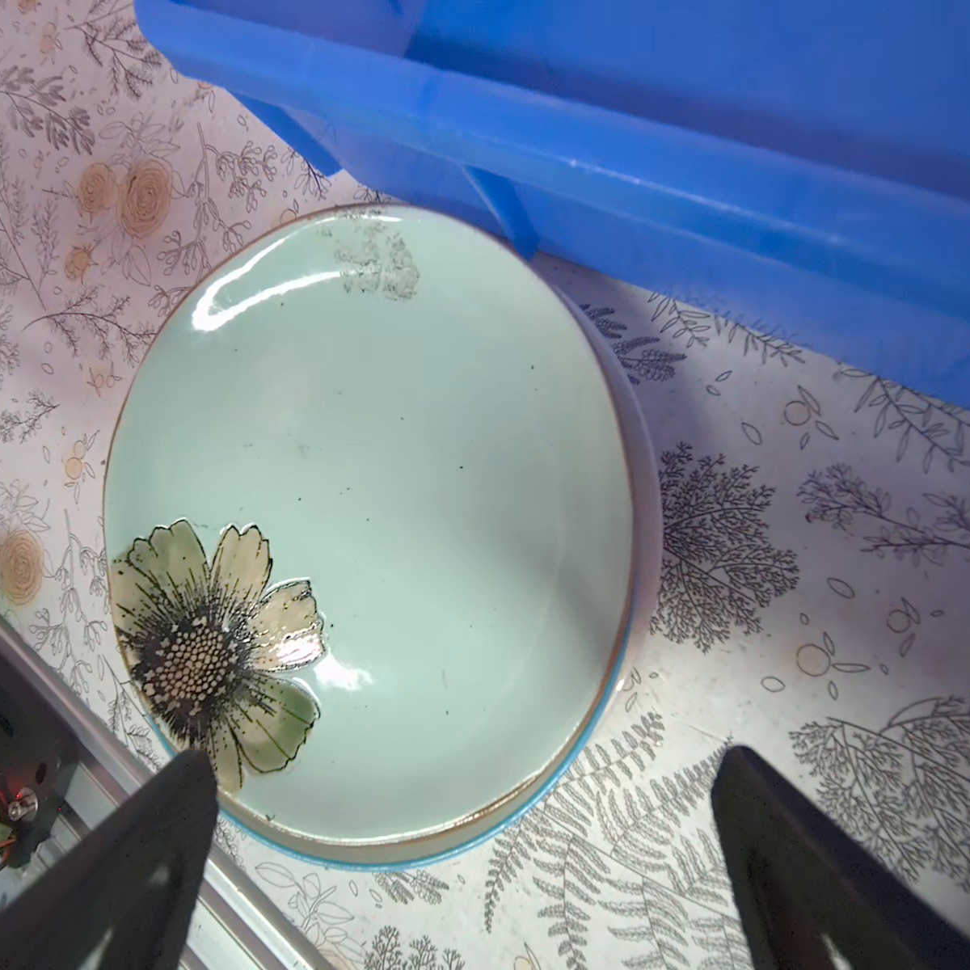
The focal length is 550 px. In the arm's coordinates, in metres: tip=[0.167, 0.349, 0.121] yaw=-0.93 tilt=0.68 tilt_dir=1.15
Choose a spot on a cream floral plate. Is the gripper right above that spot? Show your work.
Cream floral plate: at (381, 490)
Where the gripper would land: (555, 676)
Error right in the image ≈ -0.064 m
Error up in the image ≈ 0.056 m
Image right, in the arm's axes = (cos(yaw), sin(yaw)) = (cos(-0.93), sin(-0.93)) = (0.598, -0.802)
Image up, in the arm's axes = (-sin(yaw), cos(yaw)) = (0.802, 0.598)
Move = error right × image right + error up × image up = -0.064 × (0.598, -0.802) + 0.056 × (0.802, 0.598) = (0.007, 0.085) m
New position = tip + move = (0.167, 0.349) + (0.007, 0.085) = (0.174, 0.434) m
Length of the move = √(0.007² + 0.085²) = 0.085 m
Lined up (within 0.02 m)? 0.085 ≥ 0.02, so no
